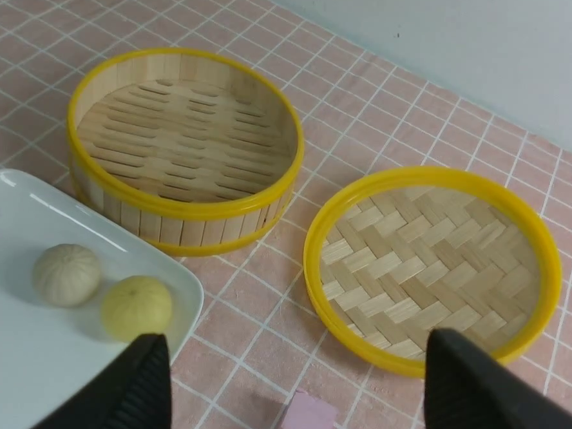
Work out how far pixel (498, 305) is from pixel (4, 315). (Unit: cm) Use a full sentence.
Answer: The distance of pixel (498, 305) from pixel (4, 315) is about 41.3 centimetres.
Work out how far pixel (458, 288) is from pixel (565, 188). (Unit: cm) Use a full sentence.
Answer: The distance of pixel (458, 288) from pixel (565, 188) is about 27.6 centimetres.
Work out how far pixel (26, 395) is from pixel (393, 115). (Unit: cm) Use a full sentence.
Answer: The distance of pixel (26, 395) from pixel (393, 115) is about 52.4 centimetres.
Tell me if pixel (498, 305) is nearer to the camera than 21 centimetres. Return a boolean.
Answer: False
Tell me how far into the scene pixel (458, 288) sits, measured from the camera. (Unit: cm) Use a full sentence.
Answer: Pixel (458, 288) lies at roughly 53.8 centimetres from the camera.
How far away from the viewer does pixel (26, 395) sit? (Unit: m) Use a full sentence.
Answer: The range from the camera to pixel (26, 395) is 0.422 metres.
